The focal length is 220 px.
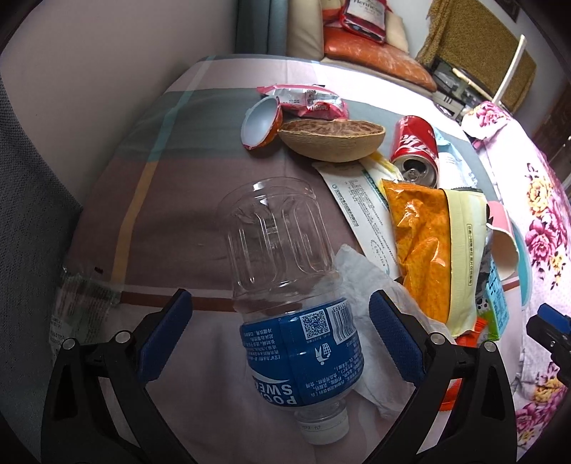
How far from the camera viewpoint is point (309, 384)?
0.259ft

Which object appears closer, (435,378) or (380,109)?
(435,378)

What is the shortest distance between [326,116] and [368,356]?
0.26 meters

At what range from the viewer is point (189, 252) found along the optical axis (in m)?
0.16

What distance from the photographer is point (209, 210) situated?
0.18 meters

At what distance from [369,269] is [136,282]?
0.17 metres

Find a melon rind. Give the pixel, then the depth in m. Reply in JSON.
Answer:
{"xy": [331, 138], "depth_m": 0.149}

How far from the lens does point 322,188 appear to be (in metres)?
0.20

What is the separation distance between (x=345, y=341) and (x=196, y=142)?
22.9 cm

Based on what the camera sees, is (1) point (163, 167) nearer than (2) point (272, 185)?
No

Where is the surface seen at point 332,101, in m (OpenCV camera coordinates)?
(0.065, -0.160, 0.231)

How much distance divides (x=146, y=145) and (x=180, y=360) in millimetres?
228

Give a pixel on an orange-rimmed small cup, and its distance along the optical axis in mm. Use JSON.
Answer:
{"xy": [260, 124], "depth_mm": 205}

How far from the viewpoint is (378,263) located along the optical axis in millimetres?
156

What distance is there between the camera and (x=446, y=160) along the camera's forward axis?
195mm

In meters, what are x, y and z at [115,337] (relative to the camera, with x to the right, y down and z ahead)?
(-0.062, 0.040, 0.059)

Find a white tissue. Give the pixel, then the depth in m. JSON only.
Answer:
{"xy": [360, 275], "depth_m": 0.130}

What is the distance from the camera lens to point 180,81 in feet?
0.91

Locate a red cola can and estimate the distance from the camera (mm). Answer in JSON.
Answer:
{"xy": [415, 150], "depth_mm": 172}

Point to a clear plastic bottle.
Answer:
[286,286]

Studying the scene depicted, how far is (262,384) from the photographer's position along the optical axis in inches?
3.45

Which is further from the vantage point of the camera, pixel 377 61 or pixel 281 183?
pixel 377 61
